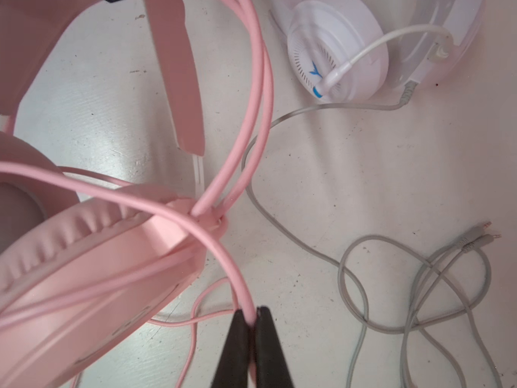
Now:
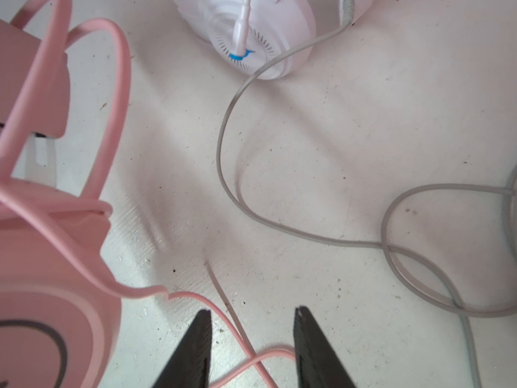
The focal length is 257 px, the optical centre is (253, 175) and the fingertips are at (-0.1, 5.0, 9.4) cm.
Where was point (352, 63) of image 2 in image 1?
[381, 118]
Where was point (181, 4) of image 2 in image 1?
out of view
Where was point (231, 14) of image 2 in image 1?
[328, 48]
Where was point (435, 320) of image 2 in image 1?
[347, 322]
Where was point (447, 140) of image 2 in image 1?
[412, 213]
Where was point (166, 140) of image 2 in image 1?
[198, 94]
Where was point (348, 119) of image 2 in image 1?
[357, 162]
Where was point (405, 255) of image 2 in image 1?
[350, 277]
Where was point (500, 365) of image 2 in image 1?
[370, 358]
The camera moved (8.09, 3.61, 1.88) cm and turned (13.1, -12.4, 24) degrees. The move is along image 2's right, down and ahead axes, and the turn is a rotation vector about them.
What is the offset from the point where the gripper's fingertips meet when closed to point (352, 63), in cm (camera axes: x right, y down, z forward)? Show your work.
Same point in image 1: (381, 118)
Lens distortion: small
With the camera's turn undone = (381, 118) rotated by (-13.1, 12.4, -24) degrees = (423, 110)
Parallax in x = 423 - 352 = 71 px
Pixels from centre = 423 - 253 = 170 px
Depth = (focal length * move right - pixels from centre * move ahead) / parallax = (257 * 8.09 - 170 * 1.88) / 71 = (2079.13 - 319.6) / 71 = 1759.53 / 71 = 24.8 cm
Right of the camera ~ 9.6 cm
Down from the camera ~ -10.2 cm
From the fingertips = (right, down, depth) - fingertips = (9.6, -10.2, 24.8) - (-0.1, 5.0, 9.4) = (9.7, -15.2, 15.4) cm
Between the fingers? no
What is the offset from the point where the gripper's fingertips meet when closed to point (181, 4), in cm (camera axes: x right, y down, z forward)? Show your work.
Same point in image 1: out of view, so can't triangulate
Depth ~ 24.0 cm
Right of the camera ~ -6.7 cm
Down from the camera ~ -15.0 cm
From the fingertips = (right, down, depth) - fingertips = (-6.7, -15.0, 24.0) - (-0.1, 5.0, 9.4) = (-6.6, -20.0, 14.6) cm
Between the fingers? no
